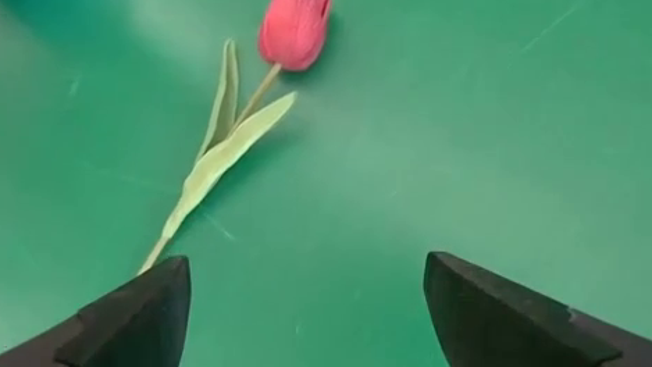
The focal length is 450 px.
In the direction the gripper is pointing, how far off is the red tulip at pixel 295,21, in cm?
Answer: 14.9 cm
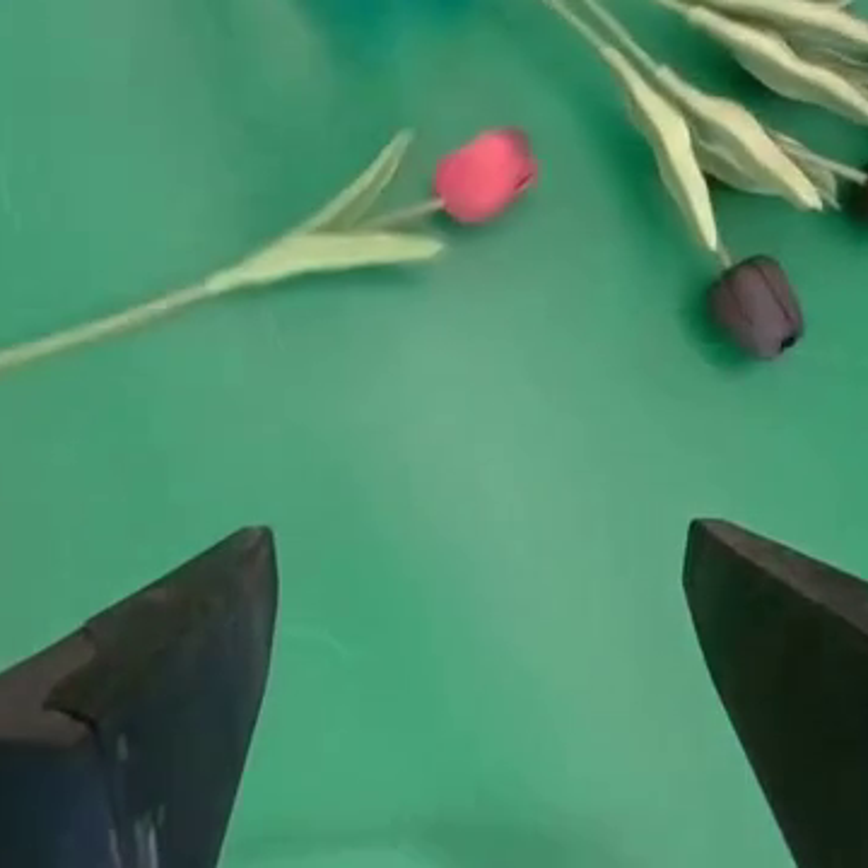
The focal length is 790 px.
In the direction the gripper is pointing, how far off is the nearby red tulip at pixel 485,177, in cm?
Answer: 26.3 cm
